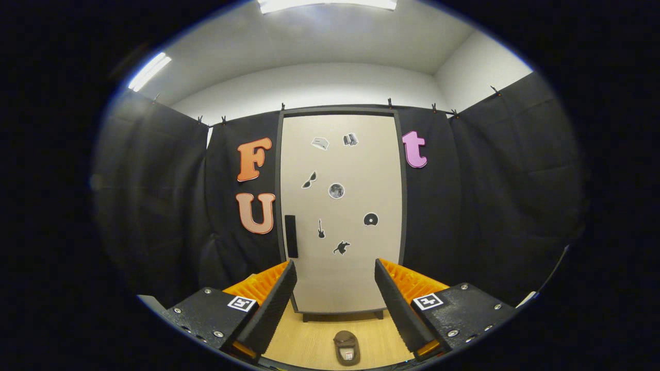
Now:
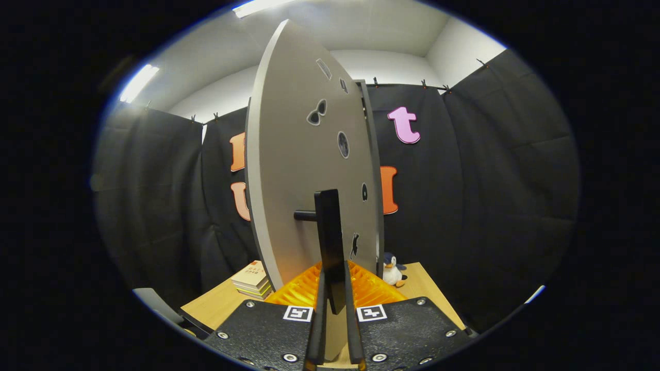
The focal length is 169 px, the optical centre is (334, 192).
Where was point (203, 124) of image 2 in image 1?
[209, 127]
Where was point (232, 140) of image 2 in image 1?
[240, 148]
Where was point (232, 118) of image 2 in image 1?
[240, 125]
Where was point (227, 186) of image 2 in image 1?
[231, 196]
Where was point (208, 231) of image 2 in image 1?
[207, 238]
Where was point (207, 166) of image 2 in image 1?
[210, 172]
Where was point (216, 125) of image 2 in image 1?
[223, 130]
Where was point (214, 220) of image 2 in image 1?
[214, 227]
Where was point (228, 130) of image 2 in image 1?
[235, 137]
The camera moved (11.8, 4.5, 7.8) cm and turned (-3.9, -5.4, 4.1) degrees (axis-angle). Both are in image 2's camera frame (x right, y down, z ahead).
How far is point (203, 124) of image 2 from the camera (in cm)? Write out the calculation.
Same point in image 1: (209, 127)
Lens distortion: too large to triangulate
Estimated depth ~ 97.4 cm
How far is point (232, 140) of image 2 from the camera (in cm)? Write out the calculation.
Same point in image 1: (240, 148)
Lens distortion: too large to triangulate
Estimated depth ~ 94.1 cm
